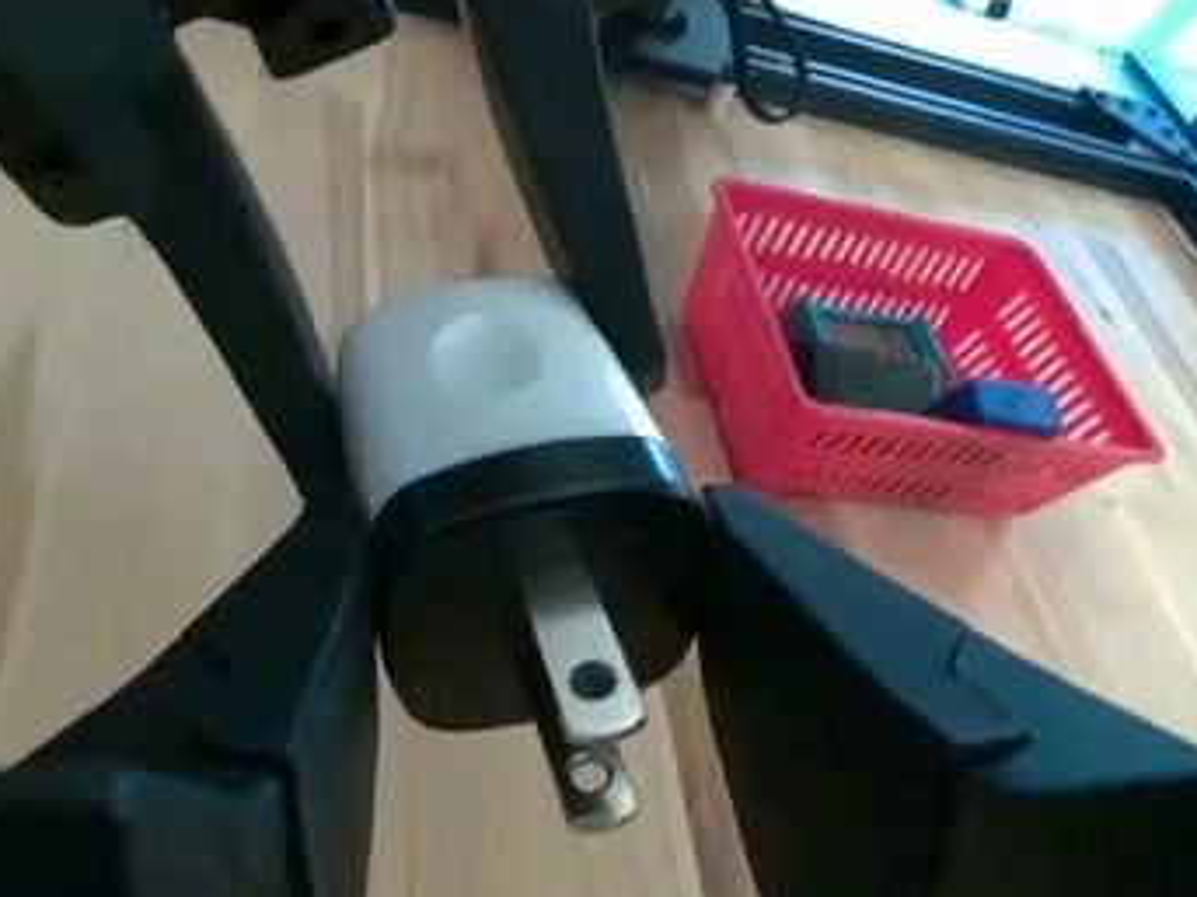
Input: In this picture, how far from the camera is the basket @ x=793, y=246?
Output: 44.6 centimeters
Input: How much is the width of the basket @ x=793, y=246?
Output: 16.4 centimeters
